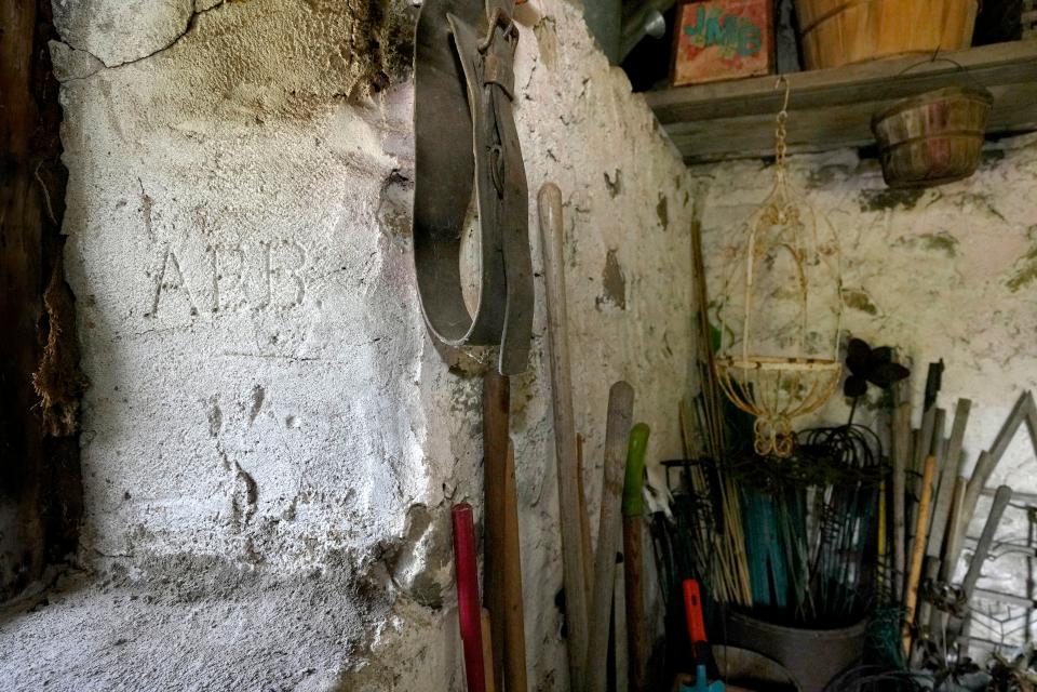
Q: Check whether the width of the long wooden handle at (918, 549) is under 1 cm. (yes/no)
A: No.
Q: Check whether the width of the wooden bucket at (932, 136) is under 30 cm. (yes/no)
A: Yes.
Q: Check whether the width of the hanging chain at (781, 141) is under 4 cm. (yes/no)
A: Yes.
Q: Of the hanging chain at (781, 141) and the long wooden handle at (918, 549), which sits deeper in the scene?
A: It would be the long wooden handle.
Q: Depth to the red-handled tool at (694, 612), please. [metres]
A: I'd say 1.204 m.
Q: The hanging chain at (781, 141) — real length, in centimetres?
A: It measures roughly 29.5 cm.
